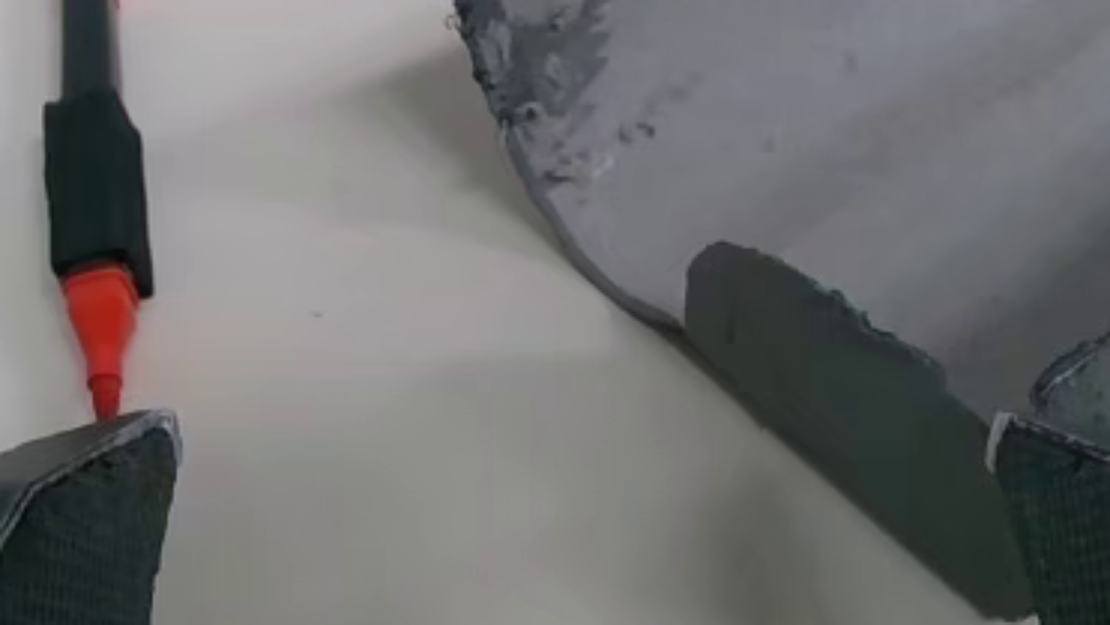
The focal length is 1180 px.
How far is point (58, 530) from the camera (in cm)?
7.7
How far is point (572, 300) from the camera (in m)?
0.174
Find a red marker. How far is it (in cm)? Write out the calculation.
Location: (94, 148)
Edge pixels: (46, 161), (139, 153)
Apparent size = sqrt((139 - 46)**2 + (161 - 153)**2) = 93 px
Actual size ~ 1.5 cm
Distance from the camera = focal length * actual size / apparent size = 1180 * 1.5 / 93 = 19.0 cm
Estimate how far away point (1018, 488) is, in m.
0.098
